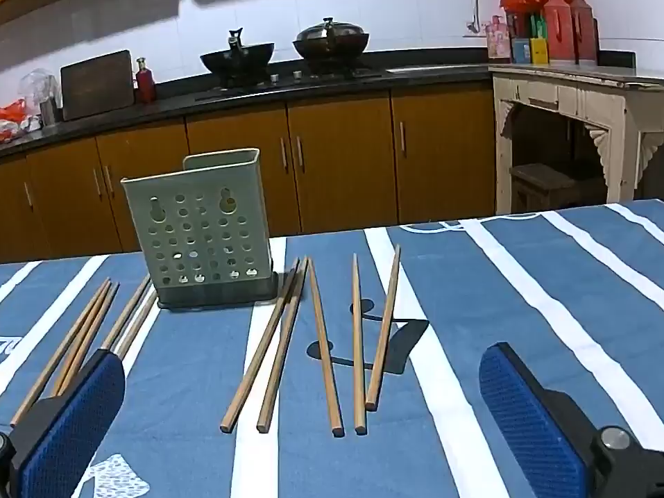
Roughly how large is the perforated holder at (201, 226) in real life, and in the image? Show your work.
Real span ≈ 15.7 cm
Edge pixels: (188, 156), (209, 305)
Apparent span = √((209 − 188)² + (305 − 156)²) = 150 px
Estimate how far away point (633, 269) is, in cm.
37.5
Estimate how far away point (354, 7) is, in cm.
186.6
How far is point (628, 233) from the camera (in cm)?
45.2
